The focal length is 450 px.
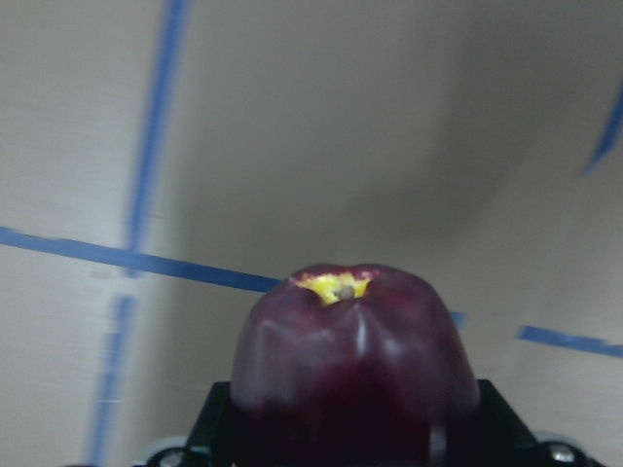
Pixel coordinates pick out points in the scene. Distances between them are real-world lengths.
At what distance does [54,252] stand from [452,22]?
249mm

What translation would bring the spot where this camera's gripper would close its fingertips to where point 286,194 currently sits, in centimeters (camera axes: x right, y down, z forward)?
(-2.8, -8.1, 9.2)

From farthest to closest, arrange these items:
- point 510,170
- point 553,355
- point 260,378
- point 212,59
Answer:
point 553,355 > point 510,170 > point 212,59 > point 260,378

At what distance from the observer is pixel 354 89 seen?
0.24 metres

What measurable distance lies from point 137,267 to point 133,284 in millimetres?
11

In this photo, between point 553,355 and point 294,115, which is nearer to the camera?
point 294,115

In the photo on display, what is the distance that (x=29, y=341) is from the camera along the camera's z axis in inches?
10.62

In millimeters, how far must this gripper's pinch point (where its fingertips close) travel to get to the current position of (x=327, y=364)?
25

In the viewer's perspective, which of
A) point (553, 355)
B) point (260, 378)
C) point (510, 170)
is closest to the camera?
point (260, 378)

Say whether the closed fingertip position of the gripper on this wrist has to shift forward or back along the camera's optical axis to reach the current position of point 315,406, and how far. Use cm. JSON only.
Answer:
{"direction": "back", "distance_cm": 1.9}

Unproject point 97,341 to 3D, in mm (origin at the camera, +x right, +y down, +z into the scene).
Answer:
(-130, 64, 271)

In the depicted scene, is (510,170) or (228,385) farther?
(510,170)

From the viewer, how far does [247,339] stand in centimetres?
15.6

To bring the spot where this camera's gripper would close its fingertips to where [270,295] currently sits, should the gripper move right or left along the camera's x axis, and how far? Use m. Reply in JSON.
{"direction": "left", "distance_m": 0.028}

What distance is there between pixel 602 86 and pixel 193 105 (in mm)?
219

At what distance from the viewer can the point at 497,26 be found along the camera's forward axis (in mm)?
232

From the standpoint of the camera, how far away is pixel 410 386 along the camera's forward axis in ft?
0.47

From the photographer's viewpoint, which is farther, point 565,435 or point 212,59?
point 565,435

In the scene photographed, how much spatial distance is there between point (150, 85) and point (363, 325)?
0.17 m

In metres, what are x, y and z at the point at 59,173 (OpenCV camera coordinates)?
(-0.138, -0.033, 0.244)

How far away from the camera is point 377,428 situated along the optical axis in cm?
14.1

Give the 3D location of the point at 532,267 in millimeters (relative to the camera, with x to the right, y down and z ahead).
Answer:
(130, 19, 269)

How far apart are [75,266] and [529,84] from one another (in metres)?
0.27

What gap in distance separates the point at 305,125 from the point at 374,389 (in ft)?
0.49

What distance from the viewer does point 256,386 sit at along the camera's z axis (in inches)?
5.75

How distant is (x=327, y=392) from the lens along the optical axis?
14.2 cm

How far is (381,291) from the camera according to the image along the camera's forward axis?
15.9 centimetres
